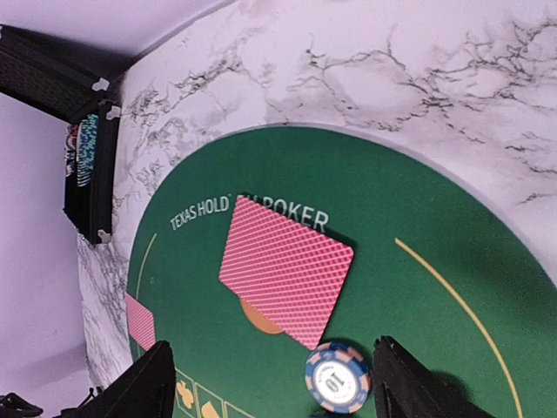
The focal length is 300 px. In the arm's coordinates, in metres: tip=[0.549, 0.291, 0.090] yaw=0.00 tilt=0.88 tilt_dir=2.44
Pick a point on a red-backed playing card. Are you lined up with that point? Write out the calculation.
Red-backed playing card: pixel (287, 269)
Going straight down, the gripper lands at: (359, 315)
Gap right in the picture ~ -0.044 m
Gap up in the picture ~ 0.021 m
Picture right, in the arm's axes = (cos(yaw), sin(yaw)) = (cos(0.00), sin(0.00)) = (1.000, 0.000)
Picture up, in the arm's axes = (-sin(yaw), cos(yaw)) = (0.000, 1.000)
Move = gap right * picture right + gap up * picture up = -0.044 * (1.000, 0.000) + 0.021 * (0.000, 1.000) = (-0.044, 0.021) m
New position = tip + move = (0.549, 0.291) + (-0.044, 0.021) = (0.505, 0.312) m
Length of the move = sqrt((-0.044)**2 + 0.021**2) = 0.049 m
Lined up (within 0.02 m)? 0.049 >= 0.02, so no
